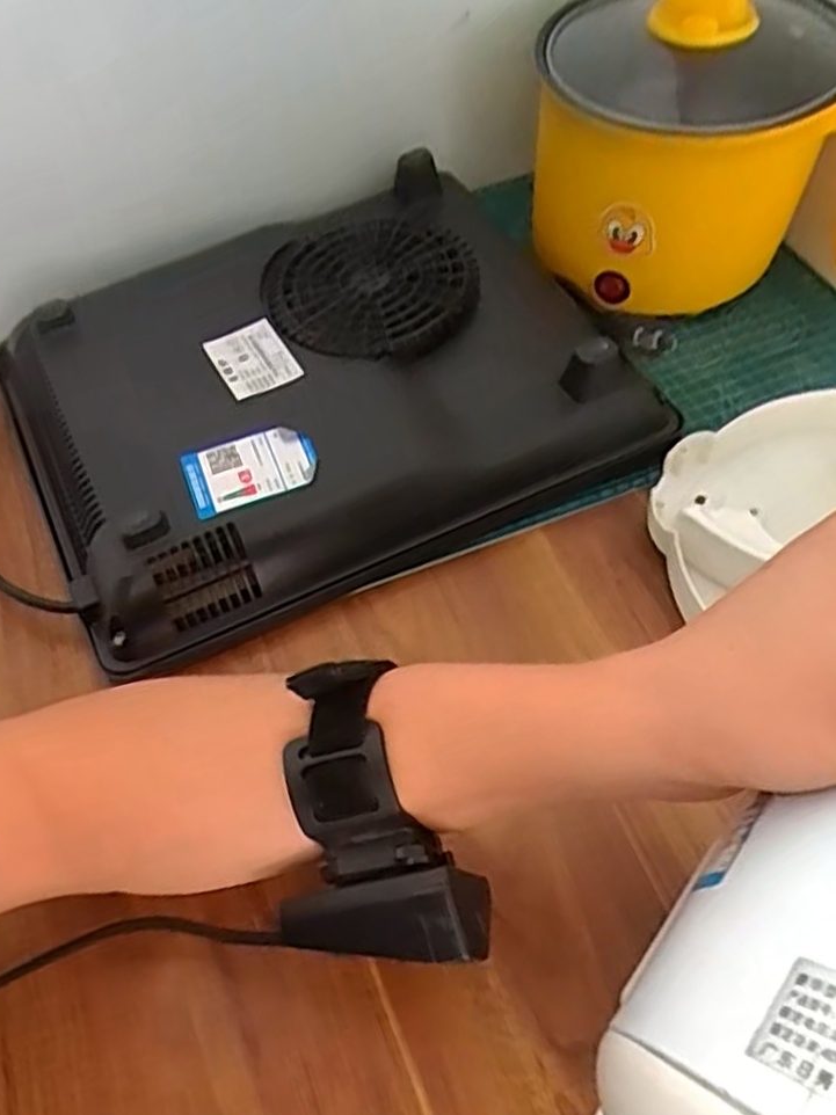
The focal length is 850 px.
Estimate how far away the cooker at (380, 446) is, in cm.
50.2
